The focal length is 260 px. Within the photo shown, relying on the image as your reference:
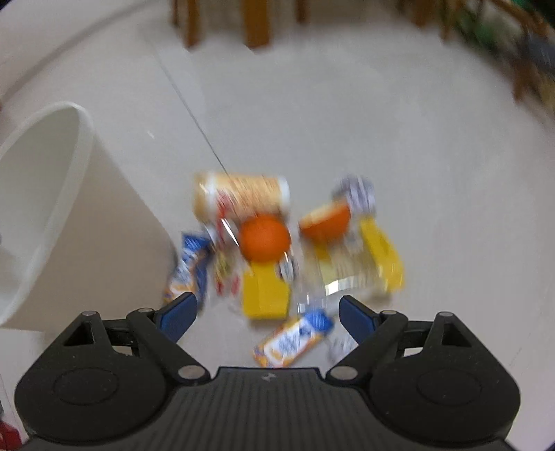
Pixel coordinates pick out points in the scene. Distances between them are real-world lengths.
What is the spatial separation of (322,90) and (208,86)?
0.29 m

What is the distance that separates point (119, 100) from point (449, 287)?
928 millimetres

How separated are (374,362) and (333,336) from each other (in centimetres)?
29.6

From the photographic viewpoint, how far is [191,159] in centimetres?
47.4

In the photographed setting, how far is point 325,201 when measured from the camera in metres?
0.43

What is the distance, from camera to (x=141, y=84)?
0.58 meters

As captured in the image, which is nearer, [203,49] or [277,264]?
[277,264]

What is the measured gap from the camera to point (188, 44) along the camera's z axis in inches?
24.99

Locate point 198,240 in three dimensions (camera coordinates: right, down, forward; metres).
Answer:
(-0.102, -0.006, 0.363)

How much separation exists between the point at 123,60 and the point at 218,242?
87.2 centimetres

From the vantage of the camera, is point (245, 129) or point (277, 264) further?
point (245, 129)

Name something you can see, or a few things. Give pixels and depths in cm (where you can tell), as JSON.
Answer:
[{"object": "yellow box", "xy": [265, 295], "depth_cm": 33.3}, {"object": "white bin", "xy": [45, 194]}, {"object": "tan cylinder pack", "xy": [242, 195], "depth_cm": 37.0}, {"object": "blue-and-orange wrapper", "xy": [293, 338], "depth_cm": 30.6}, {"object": "orange ball", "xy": [265, 238], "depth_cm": 36.9}]

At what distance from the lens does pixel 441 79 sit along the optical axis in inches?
22.22

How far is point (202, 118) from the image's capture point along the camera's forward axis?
510mm

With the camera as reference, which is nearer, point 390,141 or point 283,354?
point 283,354

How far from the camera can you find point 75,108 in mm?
187

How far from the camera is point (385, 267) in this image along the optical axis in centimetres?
31.0

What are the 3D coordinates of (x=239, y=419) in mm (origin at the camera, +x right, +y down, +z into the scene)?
(-6, 36, 43)
